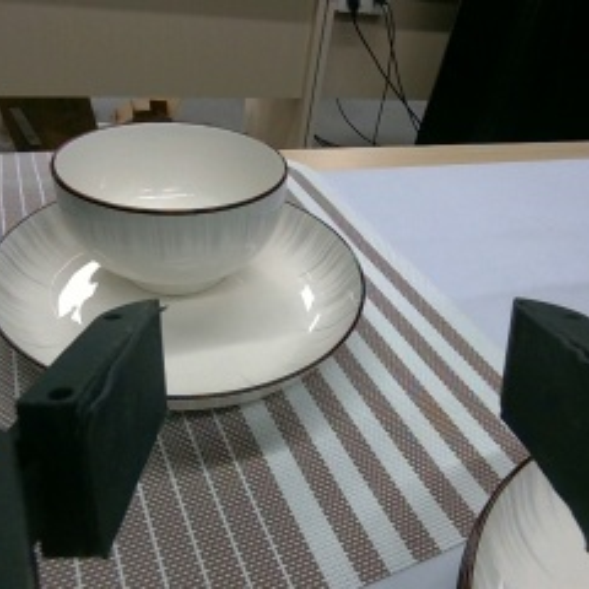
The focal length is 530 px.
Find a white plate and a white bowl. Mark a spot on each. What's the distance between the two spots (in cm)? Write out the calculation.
White plate: pixel (251, 330), depth ≈ 27.2 cm
White bowl: pixel (170, 187), depth ≈ 30.9 cm
Offset in the image plane ≈ 9.5 cm
Depth offset = 30.9 − 27.2 = 3.7 cm
Distance = √(offset in the image plane² + depth offset²) = √(9.5² + 3.7²) = 10.2 cm
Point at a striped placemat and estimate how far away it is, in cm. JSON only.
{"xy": [320, 484], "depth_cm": 21.3}
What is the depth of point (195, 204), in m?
0.315
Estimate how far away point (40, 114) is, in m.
1.701
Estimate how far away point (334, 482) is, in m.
0.214
